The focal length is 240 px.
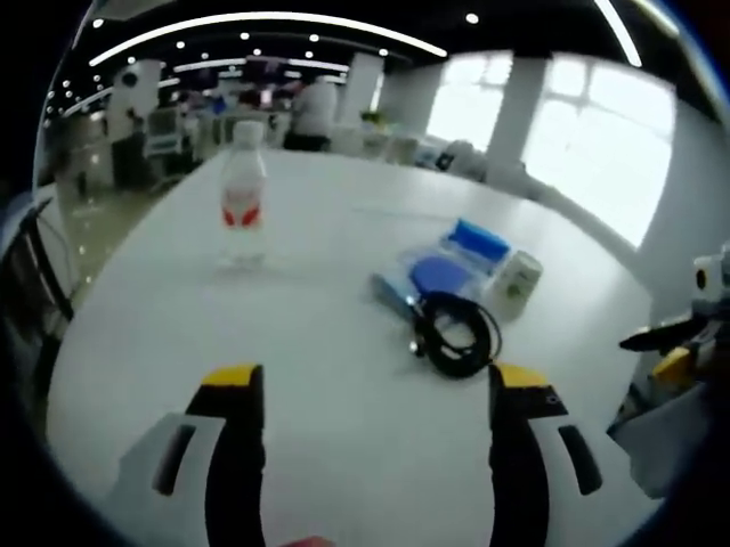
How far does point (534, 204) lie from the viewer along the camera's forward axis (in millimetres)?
1402

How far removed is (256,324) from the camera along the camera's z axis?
8.42 inches

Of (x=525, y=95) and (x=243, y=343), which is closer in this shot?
(x=243, y=343)

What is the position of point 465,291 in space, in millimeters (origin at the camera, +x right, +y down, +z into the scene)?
(133, 34, 334)

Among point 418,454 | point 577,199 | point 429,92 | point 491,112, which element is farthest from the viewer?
point 429,92

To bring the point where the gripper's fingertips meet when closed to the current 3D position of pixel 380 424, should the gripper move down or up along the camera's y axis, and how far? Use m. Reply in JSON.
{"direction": "down", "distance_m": 0.074}

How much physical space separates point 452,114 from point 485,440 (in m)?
4.385

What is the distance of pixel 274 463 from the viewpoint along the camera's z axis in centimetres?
11.6

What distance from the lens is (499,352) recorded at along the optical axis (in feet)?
0.786

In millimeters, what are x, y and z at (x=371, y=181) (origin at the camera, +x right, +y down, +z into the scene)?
(-9, -263, 708)

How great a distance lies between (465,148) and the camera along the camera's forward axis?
2.369m

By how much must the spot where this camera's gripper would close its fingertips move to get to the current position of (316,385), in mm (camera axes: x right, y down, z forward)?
(-45, 47, 56)

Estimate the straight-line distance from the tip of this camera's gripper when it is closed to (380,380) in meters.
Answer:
0.090

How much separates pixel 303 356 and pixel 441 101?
4.729m

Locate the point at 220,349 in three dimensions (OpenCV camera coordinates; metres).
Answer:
(-0.139, 0.074, 0.178)

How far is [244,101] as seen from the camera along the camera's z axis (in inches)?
62.38

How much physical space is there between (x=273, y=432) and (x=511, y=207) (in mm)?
1200

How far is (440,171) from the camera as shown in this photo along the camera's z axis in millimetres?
2360

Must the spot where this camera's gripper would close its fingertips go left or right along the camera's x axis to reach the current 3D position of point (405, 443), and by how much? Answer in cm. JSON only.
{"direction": "right", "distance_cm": 2.7}

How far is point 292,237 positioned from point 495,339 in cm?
32.1

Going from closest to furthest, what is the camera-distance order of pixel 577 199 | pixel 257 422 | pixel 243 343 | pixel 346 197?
pixel 257 422, pixel 243 343, pixel 346 197, pixel 577 199

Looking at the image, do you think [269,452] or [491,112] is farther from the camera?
[491,112]

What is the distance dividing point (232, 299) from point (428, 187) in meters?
0.759

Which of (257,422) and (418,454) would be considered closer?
(257,422)

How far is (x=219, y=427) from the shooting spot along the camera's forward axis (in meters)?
0.056

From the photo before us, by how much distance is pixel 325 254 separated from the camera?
1.105 feet

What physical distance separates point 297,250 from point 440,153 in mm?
2760
